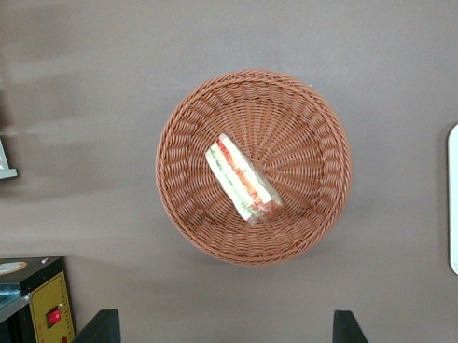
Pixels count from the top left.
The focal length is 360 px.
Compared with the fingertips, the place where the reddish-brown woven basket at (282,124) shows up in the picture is higher.
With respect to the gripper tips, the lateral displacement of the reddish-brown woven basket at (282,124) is 5.5 centimetres to the right.
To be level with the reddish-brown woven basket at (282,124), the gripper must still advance 42.5 centimetres.
